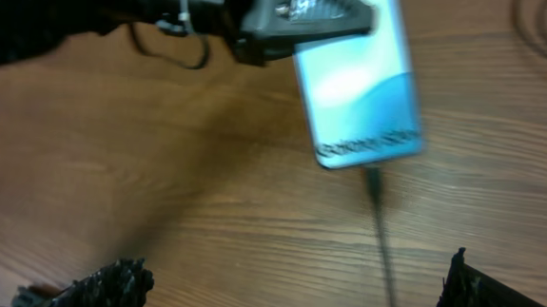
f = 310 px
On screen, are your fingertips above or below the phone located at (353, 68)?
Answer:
below
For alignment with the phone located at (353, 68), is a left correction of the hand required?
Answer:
no
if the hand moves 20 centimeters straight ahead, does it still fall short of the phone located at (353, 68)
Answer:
no
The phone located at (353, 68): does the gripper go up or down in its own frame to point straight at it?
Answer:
up
